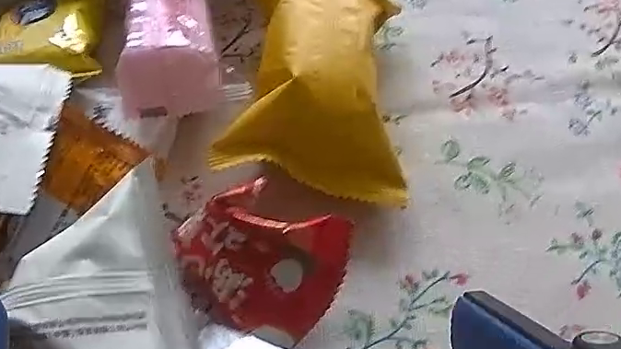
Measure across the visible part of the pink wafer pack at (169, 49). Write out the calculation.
True span ≈ 3.7 cm
Edges: (121, 54), (215, 46)
Span in the image = √((215 - 121)² + (54 - 46)²) = 94 px
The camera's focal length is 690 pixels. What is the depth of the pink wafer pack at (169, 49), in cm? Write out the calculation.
Distance from the camera = focal length × true span / span in the image = 690 × 3.7 / 94 = 27.2 cm
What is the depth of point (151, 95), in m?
0.262
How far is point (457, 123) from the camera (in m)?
0.281
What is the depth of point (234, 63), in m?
0.314
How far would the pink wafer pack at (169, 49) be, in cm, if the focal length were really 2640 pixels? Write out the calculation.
Distance from the camera = focal length × true span / span in the image = 2640 × 3.7 / 94 = 103.9 cm
